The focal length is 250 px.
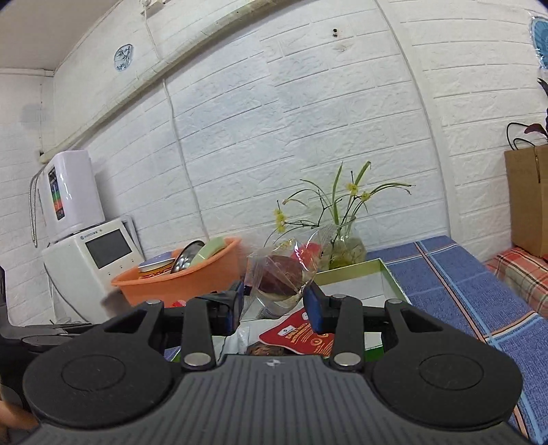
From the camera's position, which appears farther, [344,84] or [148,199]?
[148,199]

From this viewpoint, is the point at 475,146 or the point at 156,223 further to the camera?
the point at 156,223

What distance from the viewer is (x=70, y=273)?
65.4 cm

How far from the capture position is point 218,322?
0.088m

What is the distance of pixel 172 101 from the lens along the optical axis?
2.199 ft

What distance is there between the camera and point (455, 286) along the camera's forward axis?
33.0cm

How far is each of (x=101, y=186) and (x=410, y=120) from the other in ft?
3.484

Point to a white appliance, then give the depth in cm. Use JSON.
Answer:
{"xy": [89, 256], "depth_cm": 62.1}

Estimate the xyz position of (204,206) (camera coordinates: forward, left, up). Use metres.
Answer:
(0.718, 0.202, 0.047)

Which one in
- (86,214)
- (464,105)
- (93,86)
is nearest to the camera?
(464,105)

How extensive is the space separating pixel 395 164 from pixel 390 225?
150mm

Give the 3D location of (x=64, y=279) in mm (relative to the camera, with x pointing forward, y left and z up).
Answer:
(683, 772, -207)

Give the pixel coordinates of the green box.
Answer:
(384, 274)

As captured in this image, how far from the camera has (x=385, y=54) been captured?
0.487 metres

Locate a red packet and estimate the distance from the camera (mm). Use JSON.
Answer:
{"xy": [301, 337], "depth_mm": 312}

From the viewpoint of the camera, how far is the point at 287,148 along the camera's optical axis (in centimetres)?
61.6

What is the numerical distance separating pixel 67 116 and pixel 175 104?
2.315ft

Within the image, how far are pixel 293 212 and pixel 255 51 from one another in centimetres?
44.9

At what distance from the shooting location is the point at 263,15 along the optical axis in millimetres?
536

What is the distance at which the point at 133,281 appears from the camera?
1.598 feet

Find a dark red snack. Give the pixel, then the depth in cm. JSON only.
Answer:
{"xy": [279, 277], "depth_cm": 12.9}
